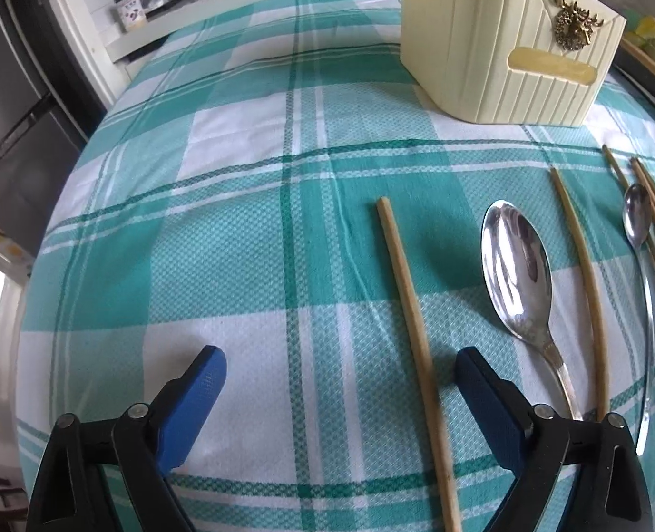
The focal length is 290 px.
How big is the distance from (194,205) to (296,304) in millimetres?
91

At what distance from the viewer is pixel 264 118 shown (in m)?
0.19

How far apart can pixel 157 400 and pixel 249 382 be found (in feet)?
0.15

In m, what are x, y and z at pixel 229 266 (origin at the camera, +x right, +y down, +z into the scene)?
(-0.049, 0.000, 0.140)

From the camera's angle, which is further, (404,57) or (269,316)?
(404,57)

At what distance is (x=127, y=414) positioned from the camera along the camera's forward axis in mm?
63

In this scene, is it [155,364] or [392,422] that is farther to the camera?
[155,364]

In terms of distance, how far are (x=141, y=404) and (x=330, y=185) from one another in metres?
0.14

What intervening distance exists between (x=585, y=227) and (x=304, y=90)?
8.86 inches

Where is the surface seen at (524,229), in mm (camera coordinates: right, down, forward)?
(86, -16, 107)

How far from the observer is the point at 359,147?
0.17 meters

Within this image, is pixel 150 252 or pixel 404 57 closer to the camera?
pixel 150 252

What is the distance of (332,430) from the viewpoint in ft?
0.34

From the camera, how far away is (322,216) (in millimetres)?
146

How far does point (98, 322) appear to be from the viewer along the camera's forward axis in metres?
0.14

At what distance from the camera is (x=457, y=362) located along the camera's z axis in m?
0.10

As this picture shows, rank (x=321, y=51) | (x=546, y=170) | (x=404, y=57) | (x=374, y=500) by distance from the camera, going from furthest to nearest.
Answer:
(x=321, y=51), (x=404, y=57), (x=546, y=170), (x=374, y=500)

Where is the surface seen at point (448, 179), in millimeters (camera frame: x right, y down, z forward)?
(67, -49, 150)

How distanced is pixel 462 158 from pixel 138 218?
210mm

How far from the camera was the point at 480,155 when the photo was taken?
15.6 centimetres

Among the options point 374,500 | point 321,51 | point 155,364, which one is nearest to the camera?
point 374,500

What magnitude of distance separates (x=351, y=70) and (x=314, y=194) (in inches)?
5.86

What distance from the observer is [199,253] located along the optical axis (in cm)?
14.6
